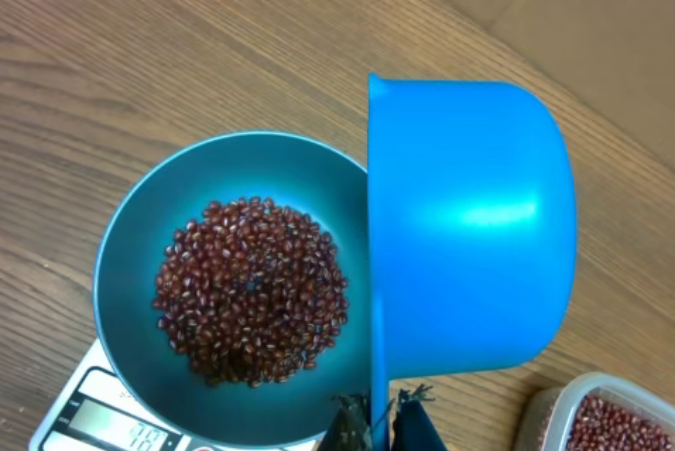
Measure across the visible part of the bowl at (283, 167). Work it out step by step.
True size ≈ 15.8 cm
Edges: (231, 135), (231, 444)
Size in pixels = 444 - 135 = 309 px
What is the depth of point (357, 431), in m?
0.074
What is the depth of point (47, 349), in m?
0.281
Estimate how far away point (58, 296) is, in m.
0.288
